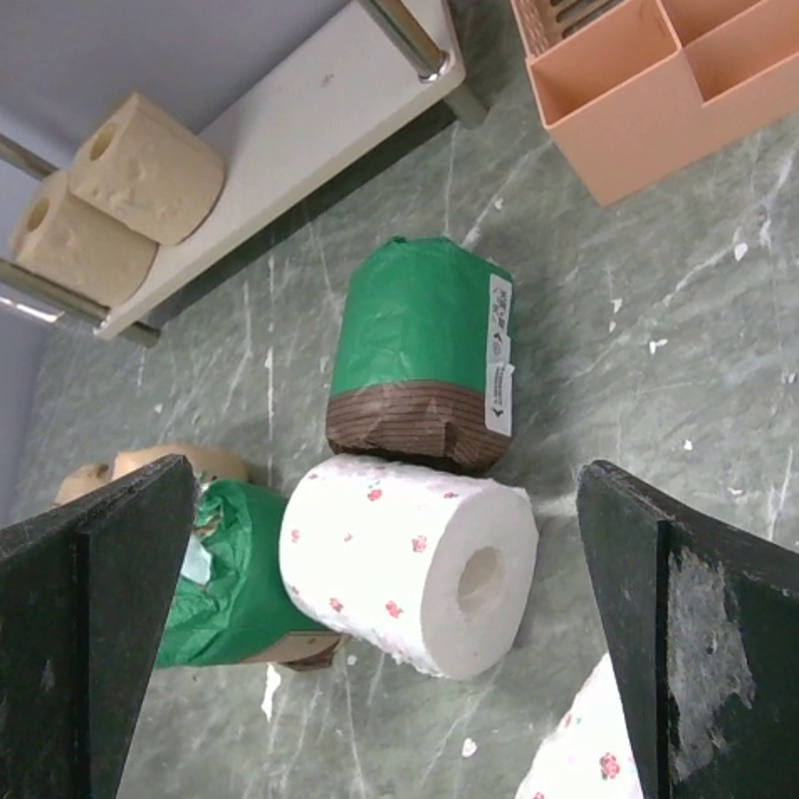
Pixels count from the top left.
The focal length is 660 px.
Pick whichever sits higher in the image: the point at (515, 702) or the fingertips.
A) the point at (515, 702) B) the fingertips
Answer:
B)
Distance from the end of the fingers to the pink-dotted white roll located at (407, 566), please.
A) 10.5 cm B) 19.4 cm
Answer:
B)
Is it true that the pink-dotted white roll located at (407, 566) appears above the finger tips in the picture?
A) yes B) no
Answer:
B)
